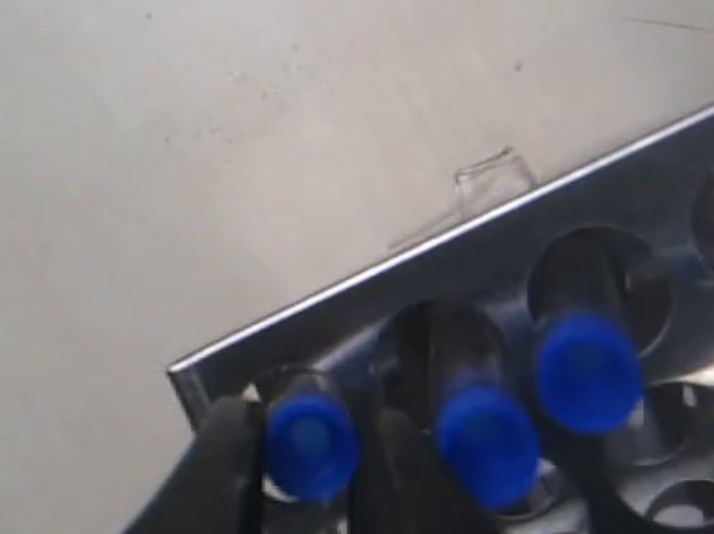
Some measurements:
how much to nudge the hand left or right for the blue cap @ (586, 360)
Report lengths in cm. 3.1 cm right
